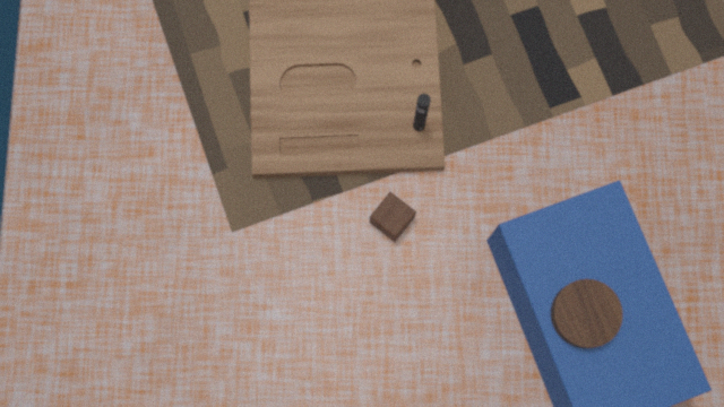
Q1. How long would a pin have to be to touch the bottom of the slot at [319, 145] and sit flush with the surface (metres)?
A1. 0.003 metres

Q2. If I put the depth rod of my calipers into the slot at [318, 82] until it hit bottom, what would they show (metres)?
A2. 0.005 metres

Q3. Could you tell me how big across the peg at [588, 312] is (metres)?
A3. 0.040 metres

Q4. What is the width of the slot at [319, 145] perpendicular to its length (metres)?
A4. 0.013 metres

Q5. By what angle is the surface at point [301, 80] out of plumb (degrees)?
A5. 90 deg

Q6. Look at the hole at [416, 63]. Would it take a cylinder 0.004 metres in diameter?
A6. yes

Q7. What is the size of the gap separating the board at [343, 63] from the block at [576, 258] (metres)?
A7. 0.055 metres

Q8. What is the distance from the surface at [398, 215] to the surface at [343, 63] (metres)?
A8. 0.113 metres

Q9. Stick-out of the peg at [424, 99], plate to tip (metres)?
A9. 0.054 metres

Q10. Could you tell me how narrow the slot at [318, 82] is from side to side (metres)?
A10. 0.027 metres

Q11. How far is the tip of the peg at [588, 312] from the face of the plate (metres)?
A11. 0.011 metres

